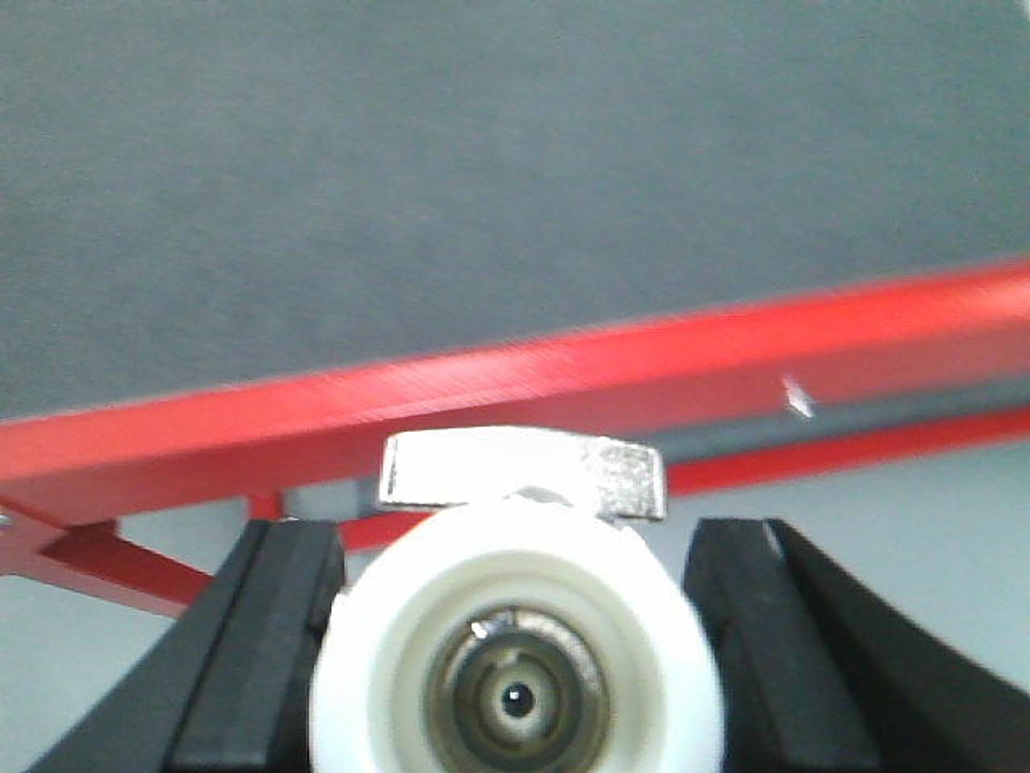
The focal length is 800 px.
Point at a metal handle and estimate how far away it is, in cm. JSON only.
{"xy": [519, 471], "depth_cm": 11.6}
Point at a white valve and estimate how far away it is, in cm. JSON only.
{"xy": [512, 612], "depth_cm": 9.2}
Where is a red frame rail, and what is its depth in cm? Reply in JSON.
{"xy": [531, 388], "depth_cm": 39.0}
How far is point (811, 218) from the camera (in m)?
0.47
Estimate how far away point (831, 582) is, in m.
0.09
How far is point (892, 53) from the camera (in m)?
0.53
